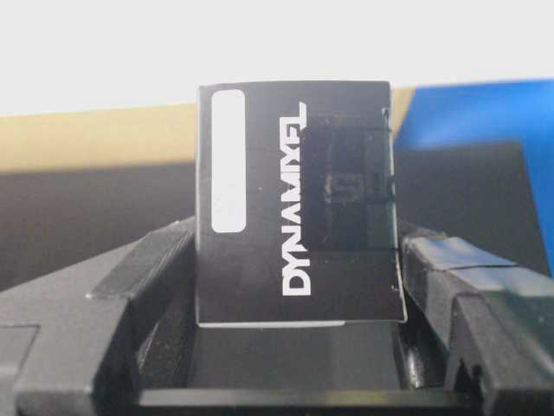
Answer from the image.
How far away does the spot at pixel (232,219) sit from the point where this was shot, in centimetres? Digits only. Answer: 13.0
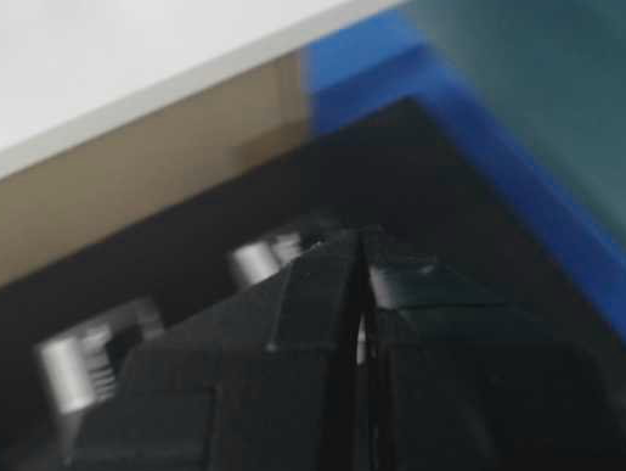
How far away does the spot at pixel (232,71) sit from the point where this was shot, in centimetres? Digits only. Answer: 39.9
